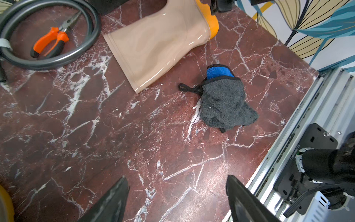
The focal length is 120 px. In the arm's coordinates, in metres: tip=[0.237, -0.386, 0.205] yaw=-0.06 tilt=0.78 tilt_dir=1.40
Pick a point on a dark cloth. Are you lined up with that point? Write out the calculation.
Dark cloth: pixel (224, 101)
Where the gripper would land, going straight down: (167, 162)
Error right in the picture ≈ 0.110 m
Error up in the picture ≈ 0.109 m
Picture right, in the arm's axes = (cos(yaw), sin(yaw)) = (cos(-0.06), sin(-0.06)) = (0.998, -0.060)
Picture up, in the arm's axes = (-sin(yaw), cos(yaw)) = (0.060, 0.998)
Move = error right × picture right + error up × picture up = 0.110 × (0.998, -0.060) + 0.109 × (0.060, 0.998) = (0.116, 0.102) m
Goal = tip + move = (0.237, -0.386) + (0.116, 0.102) = (0.353, -0.284) m
Length of the move = √(0.116² + 0.102²) = 0.154 m
Lined up (within 0.02 m)? 0.154 ≥ 0.02, so no
